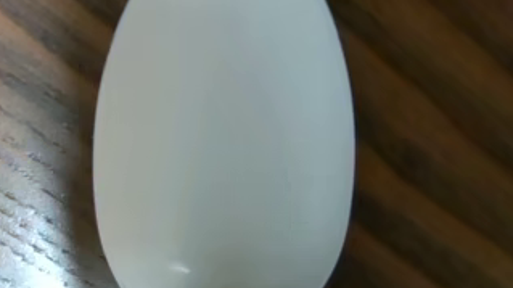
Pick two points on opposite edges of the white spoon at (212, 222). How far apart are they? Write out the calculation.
Real size ≈ 3.8 cm
Edge pixels: (98, 222), (346, 222)
Size in pixels = 346 - 98 = 248 px
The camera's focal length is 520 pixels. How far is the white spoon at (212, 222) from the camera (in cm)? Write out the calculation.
Distance = focal length × real size / size in pixels = 520 × 3.8 / 248 = 8.0 cm
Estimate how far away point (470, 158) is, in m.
0.08
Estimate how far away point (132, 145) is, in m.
0.08
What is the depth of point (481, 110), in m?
0.07
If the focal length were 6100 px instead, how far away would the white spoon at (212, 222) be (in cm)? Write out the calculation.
Distance = focal length × real size / size in pixels = 6100 × 3.8 / 248 = 93.5 cm
